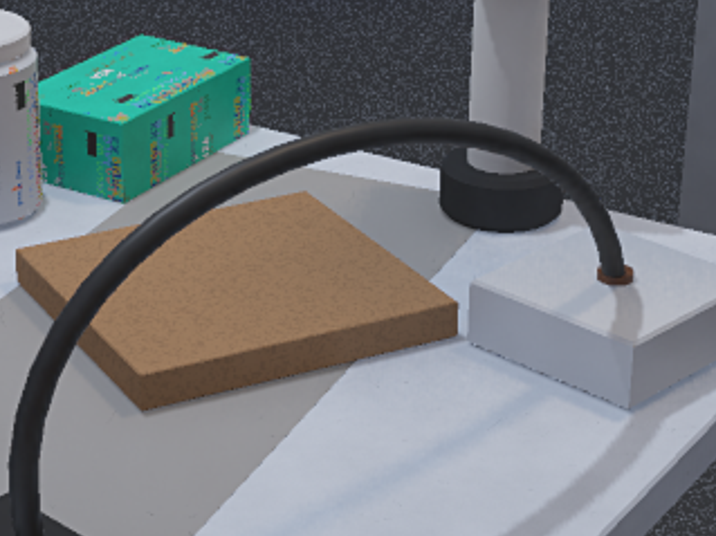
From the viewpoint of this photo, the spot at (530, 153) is 1.09 m away.
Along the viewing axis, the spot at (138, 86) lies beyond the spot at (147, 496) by 0.37 m.
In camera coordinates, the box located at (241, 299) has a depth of 1.22 m.
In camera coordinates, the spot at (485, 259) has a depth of 1.33 m.
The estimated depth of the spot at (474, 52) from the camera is 1.34 m.
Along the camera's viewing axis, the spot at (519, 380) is 1.18 m out.
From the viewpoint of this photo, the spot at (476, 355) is 1.21 m away.
